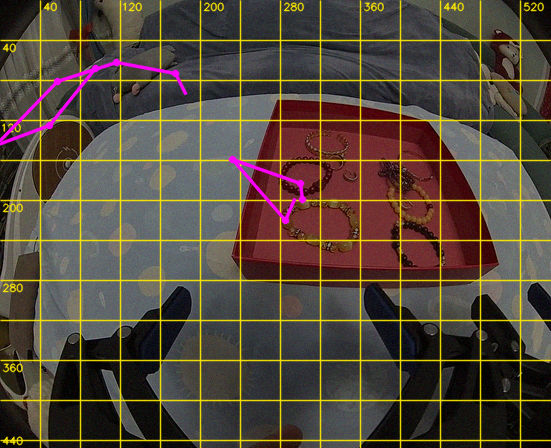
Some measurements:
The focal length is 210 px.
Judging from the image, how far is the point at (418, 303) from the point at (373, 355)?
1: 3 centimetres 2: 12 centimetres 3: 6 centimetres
3
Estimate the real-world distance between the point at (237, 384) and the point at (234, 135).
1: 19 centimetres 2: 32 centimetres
2
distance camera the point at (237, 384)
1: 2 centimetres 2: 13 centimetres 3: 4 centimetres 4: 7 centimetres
2
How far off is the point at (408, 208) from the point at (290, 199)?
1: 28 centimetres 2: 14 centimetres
2
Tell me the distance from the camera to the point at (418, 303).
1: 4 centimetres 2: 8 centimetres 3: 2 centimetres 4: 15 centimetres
4
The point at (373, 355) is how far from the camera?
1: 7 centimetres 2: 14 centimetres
2
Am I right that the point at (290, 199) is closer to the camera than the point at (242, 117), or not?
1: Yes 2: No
1
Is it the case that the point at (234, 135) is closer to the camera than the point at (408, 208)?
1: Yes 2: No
2
